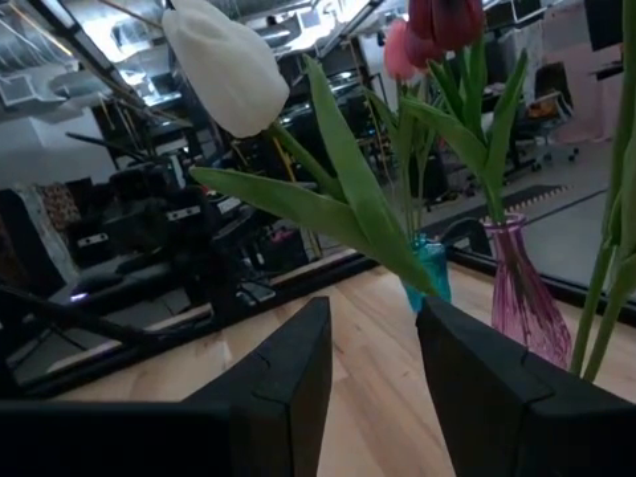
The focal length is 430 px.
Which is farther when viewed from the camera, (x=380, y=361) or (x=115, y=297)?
(x=115, y=297)

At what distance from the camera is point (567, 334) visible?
0.355 metres

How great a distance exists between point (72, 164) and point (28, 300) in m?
4.751

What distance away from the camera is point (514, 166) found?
4.639 m

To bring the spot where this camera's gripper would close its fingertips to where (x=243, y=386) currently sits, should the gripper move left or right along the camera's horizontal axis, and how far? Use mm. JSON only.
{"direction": "left", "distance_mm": 27}

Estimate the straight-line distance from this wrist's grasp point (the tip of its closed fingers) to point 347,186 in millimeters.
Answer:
62

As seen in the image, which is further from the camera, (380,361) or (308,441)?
(380,361)

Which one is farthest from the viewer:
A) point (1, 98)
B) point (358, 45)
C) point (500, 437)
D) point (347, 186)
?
point (358, 45)

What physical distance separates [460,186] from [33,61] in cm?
463.5

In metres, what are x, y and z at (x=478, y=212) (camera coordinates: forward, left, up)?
(3.649, -1.390, 0.223)

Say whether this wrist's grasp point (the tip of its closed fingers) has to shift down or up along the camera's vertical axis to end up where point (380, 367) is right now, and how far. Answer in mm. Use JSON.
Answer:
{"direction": "down", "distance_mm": 122}

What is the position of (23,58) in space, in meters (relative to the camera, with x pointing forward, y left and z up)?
(4.477, 2.975, 1.815)

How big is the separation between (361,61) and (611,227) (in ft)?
18.902

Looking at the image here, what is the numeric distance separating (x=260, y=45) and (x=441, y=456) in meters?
0.314

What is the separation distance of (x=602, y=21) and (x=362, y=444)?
3.211 metres

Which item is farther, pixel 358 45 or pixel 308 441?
pixel 358 45

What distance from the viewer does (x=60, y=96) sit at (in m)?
4.673

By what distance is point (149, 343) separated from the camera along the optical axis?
0.718 m

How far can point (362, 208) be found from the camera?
157 mm

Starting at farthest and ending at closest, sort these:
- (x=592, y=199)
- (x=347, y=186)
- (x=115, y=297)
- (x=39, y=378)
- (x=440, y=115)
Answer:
(x=592, y=199)
(x=115, y=297)
(x=39, y=378)
(x=440, y=115)
(x=347, y=186)

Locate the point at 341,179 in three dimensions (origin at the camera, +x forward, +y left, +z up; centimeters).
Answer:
(15.7, -0.9, 2.1)

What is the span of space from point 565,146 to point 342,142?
218.40 inches

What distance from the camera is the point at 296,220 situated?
0.159 metres

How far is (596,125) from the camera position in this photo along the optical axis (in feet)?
14.008

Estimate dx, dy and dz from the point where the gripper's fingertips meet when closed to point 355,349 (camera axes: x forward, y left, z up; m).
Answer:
(0.414, -0.030, -0.116)

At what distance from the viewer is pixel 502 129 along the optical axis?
299 mm

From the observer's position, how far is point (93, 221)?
53.4 cm
